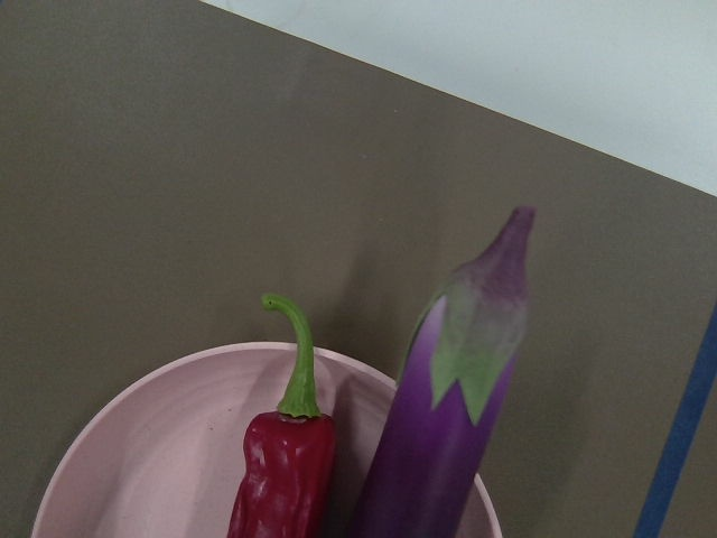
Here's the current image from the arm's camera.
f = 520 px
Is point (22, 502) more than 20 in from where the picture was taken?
No.
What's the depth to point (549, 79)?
Approximately 34.5 cm.
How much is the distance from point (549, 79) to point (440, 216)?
About 16.0 cm.
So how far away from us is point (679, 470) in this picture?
Around 23.7 cm.
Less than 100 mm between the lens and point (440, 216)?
No.
